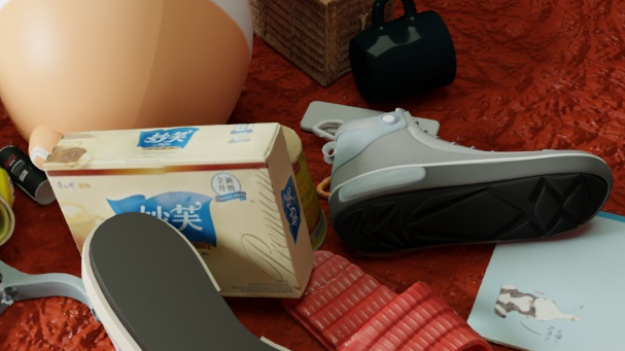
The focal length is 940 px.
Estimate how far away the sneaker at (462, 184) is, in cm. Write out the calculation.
Edges: (329, 201), (612, 173)
Physical size across the view ≈ 27.1 cm
Size in the image = √((612 − 329)² + (201 − 173)²) = 284 px
Depth = focal length × physical size / size in the image = 940 × 27.1 / 284 = 89.7 cm
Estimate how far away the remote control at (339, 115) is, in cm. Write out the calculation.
Edges: (304, 113), (438, 135)
Physical size across the view ≈ 14.6 cm
Size in the image = √((438 − 304)² + (135 − 113)²) = 136 px
Depth = focal length × physical size / size in the image = 940 × 14.6 / 136 = 100.9 cm
